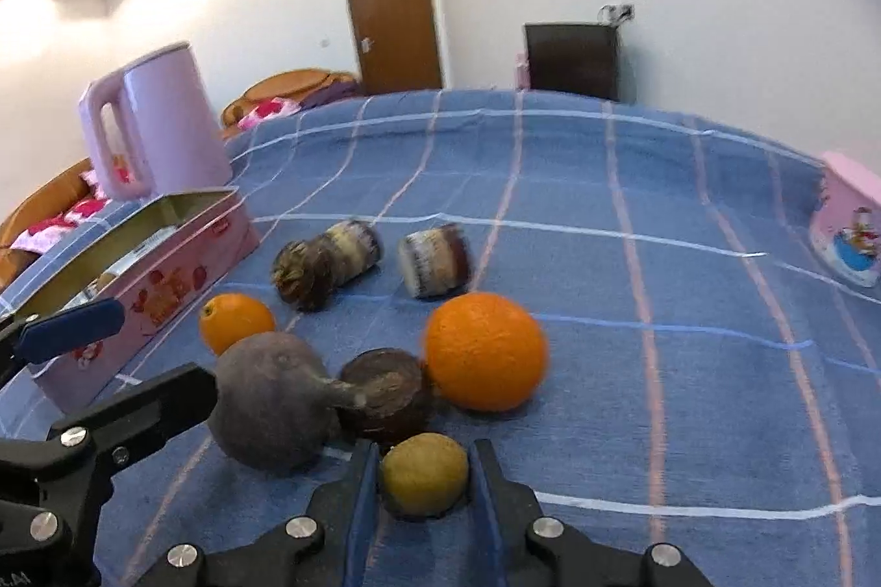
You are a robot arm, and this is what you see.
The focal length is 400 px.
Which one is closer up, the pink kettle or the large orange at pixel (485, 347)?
The large orange
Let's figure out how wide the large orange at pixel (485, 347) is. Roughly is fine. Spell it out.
Forty-three millimetres
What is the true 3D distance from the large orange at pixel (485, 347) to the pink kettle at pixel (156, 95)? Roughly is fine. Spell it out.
Four hundred seventy-six millimetres
